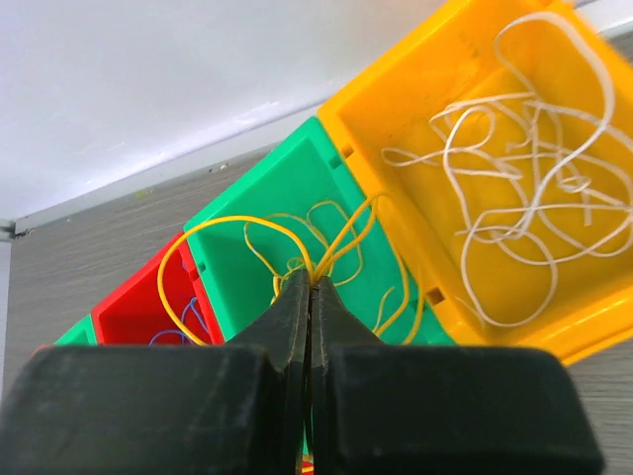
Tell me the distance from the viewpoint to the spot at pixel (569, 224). ~21.2 cm
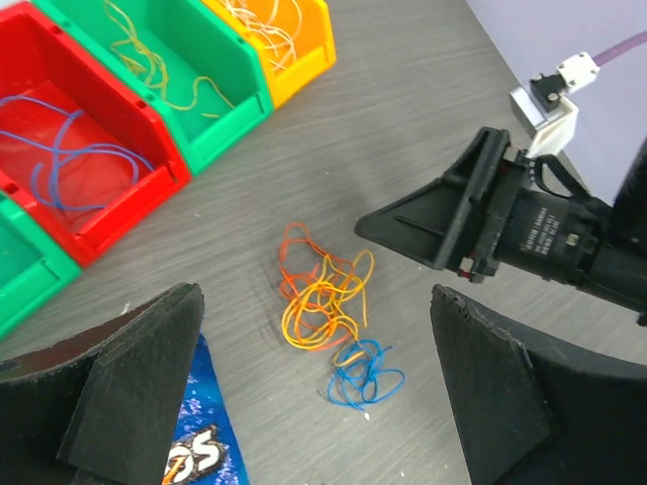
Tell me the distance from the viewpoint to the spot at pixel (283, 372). ~36.3 cm
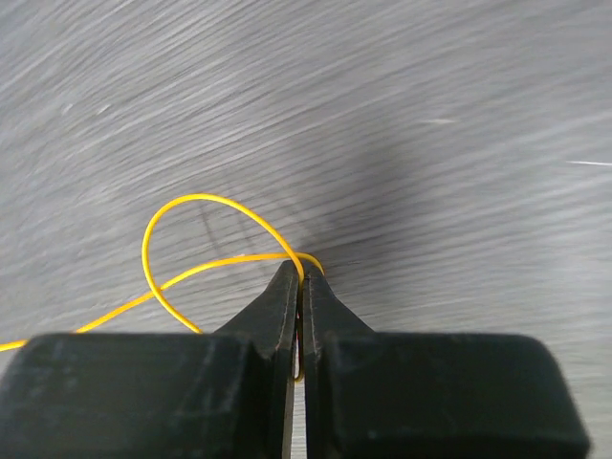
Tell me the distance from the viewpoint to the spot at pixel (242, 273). ~16.3 cm
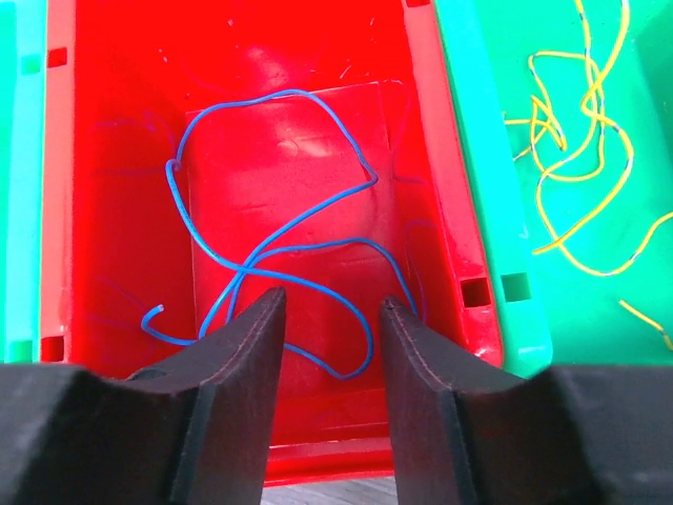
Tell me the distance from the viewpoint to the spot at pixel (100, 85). ~13.5 cm
